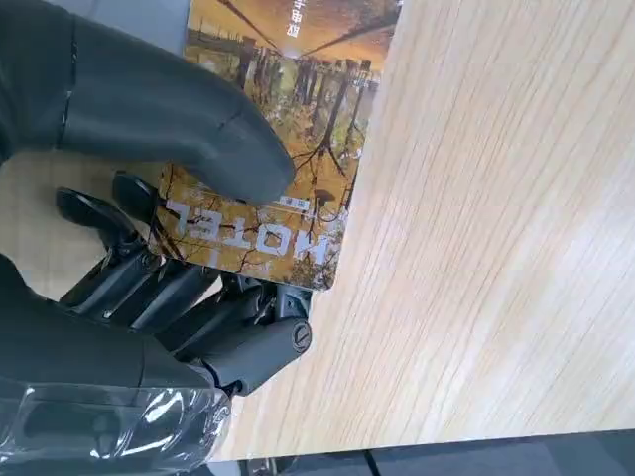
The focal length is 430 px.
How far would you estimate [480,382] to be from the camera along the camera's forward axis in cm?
22.5

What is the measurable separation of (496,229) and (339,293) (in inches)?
2.76

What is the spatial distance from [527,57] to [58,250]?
172 mm

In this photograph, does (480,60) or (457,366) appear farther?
(457,366)

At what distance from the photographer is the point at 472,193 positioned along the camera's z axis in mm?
173

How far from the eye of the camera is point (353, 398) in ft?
0.675

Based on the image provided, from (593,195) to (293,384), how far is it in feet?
0.497

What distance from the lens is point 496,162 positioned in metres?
0.170

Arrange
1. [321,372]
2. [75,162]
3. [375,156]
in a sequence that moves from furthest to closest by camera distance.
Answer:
[321,372] > [375,156] > [75,162]

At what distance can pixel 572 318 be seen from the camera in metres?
0.222

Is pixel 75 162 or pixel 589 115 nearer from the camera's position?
pixel 75 162

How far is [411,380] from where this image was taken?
0.211m

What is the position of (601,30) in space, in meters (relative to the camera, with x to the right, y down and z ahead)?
(0.098, -0.072, 0.157)

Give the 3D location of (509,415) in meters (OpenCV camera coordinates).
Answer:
(0.105, 0.098, 0.244)

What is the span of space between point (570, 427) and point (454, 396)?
0.095 meters

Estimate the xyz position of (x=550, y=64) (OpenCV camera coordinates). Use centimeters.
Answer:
(8.1, -6.1, 15.8)

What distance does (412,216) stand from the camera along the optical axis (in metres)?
0.170

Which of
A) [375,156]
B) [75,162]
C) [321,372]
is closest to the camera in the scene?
[75,162]

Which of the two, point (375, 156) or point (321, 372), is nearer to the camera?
point (375, 156)

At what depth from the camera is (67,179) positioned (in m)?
0.124

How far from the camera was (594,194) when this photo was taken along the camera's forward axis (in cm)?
19.0

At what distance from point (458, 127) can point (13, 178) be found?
148mm

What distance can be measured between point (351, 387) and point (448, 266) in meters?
0.072
